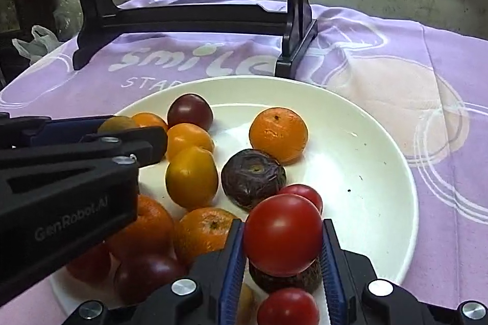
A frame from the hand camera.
1. To be at the white plate near (353, 164), must the red tomato near (282, 228) go farther from the camera or closer to it?
farther
2. So to get the yellow fruit near (192, 175) to the red tomato near (282, 228), are we moving it closer to the camera or farther from the camera?
closer
3. I need to know whether the red tomato near (282, 228) is too wide for fingers that open to 1.7 inches. Is it?
no
